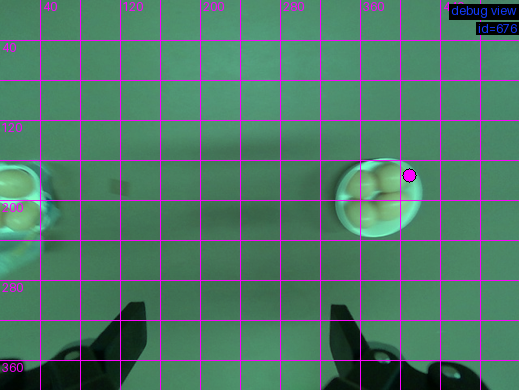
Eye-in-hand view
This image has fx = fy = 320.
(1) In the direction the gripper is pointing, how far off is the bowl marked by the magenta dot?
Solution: That'd be 30.1 centimetres.
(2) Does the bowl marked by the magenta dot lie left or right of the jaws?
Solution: Going by the photo, right.
